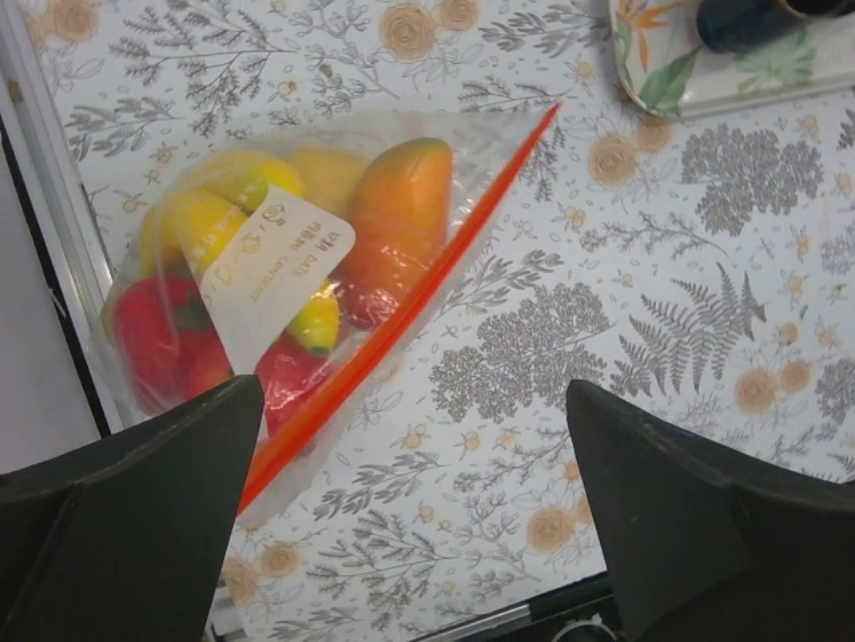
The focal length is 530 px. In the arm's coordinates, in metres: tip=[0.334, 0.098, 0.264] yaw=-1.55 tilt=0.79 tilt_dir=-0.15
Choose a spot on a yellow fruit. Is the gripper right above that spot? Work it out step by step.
Yellow fruit: pixel (313, 327)
Going straight down, the gripper lands at: (387, 353)
Gap right in the image: about -0.031 m
Gap up in the image: about 0.012 m
Image right, in the arm's axes = (cos(yaw), sin(yaw)) = (cos(-1.55), sin(-1.55)) = (0.021, -1.000)
Image up, in the arm's axes = (-sin(yaw), cos(yaw)) = (1.000, 0.021)
Move = gap right * image right + gap up * image up = -0.031 * (0.021, -1.000) + 0.012 * (1.000, 0.021) = (0.011, 0.031) m
Target = tip + move = (0.334, 0.098) + (0.011, 0.031) = (0.345, 0.129) m
Distance to move = sqrt(0.011^2 + 0.031^2) = 0.033 m
Lined up (within 0.02 m)? 0.033 >= 0.02, so no
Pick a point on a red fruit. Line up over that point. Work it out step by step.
Red fruit: pixel (162, 324)
Going straight down, the gripper lands at: (387, 353)
Gap right in the image: about -0.112 m
Gap up in the image: about 0.006 m
Image right, in the arm's axes = (cos(yaw), sin(yaw)) = (cos(-1.55), sin(-1.55)) = (0.021, -1.000)
Image up, in the arm's axes = (-sin(yaw), cos(yaw)) = (1.000, 0.021)
Move = gap right * image right + gap up * image up = -0.112 * (0.021, -1.000) + 0.006 * (1.000, 0.021) = (0.004, 0.112) m
Target = tip + move = (0.334, 0.098) + (0.004, 0.112) = (0.338, 0.210) m
Distance to move = sqrt(0.004^2 + 0.112^2) = 0.112 m
Lined up before the move (within 0.02 m)? 0.112 >= 0.02, so no
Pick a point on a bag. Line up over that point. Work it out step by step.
Bag: pixel (295, 257)
Going straight down, the gripper lands at: (387, 353)
Gap right in the image: about -0.038 m
Gap up in the image: about 0.040 m
Image right, in the arm's axes = (cos(yaw), sin(yaw)) = (cos(-1.55), sin(-1.55)) = (0.021, -1.000)
Image up, in the arm's axes = (-sin(yaw), cos(yaw)) = (1.000, 0.021)
Move = gap right * image right + gap up * image up = -0.038 * (0.021, -1.000) + 0.040 * (1.000, 0.021) = (0.039, 0.039) m
Target = tip + move = (0.334, 0.098) + (0.039, 0.039) = (0.373, 0.137) m
Distance to move = sqrt(0.039^2 + 0.039^2) = 0.055 m
Lined up before the move (within 0.02 m)? 0.055 >= 0.02, so no
